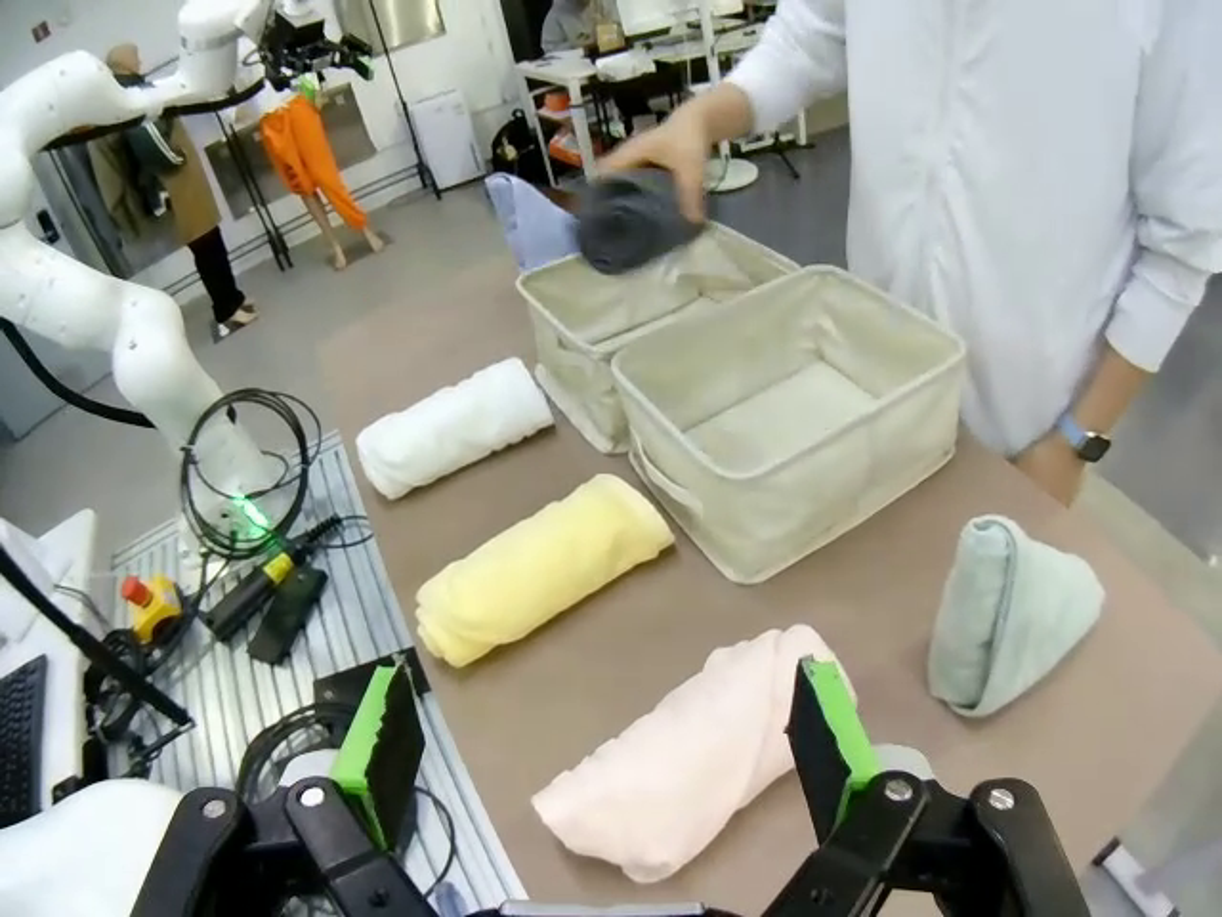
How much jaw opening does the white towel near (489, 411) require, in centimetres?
8.7 centimetres

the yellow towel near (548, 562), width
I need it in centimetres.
8.6 centimetres

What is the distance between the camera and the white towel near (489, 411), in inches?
29.3 inches

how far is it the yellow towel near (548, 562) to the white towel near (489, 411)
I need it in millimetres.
235 millimetres

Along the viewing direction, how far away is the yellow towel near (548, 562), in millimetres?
573 millimetres

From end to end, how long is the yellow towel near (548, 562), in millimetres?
229 millimetres

